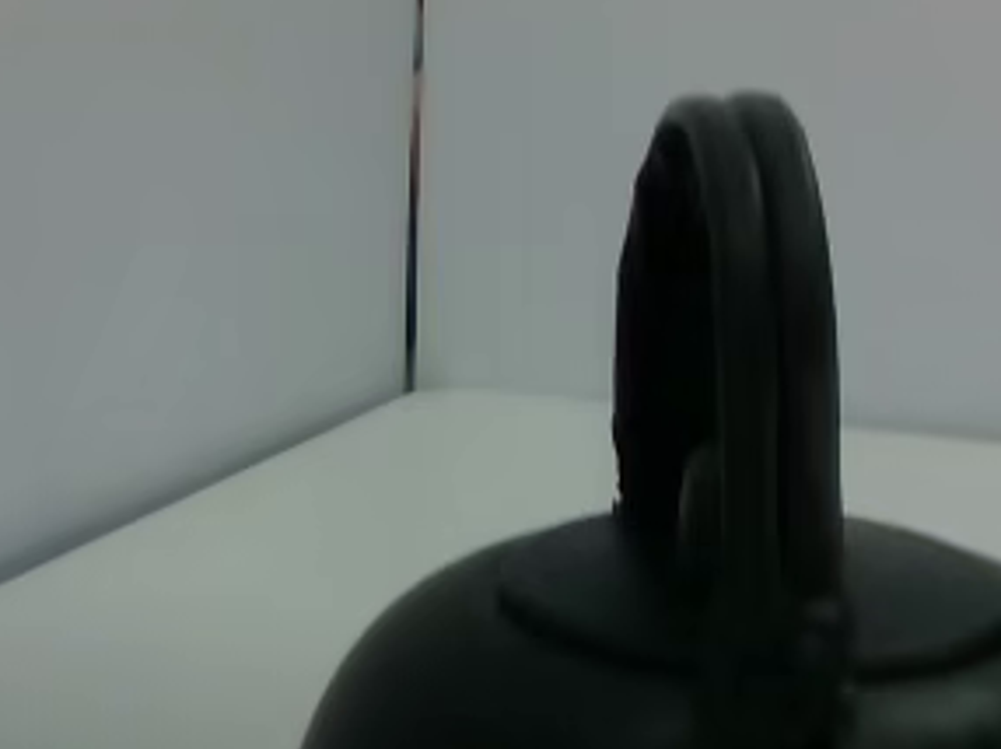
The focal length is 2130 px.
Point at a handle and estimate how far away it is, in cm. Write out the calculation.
Location: (729, 446)
Edge pixels: (714, 104), (737, 730)
Size in the image = √((737 − 714)² + (730 − 104)²) = 626 px
True size ≈ 8.3 cm
Depth = focal length × true size / size in the image = 2130 × 8.3 / 626 = 28.2 cm
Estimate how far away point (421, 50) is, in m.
0.766
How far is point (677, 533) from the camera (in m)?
0.320
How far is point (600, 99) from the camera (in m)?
0.745
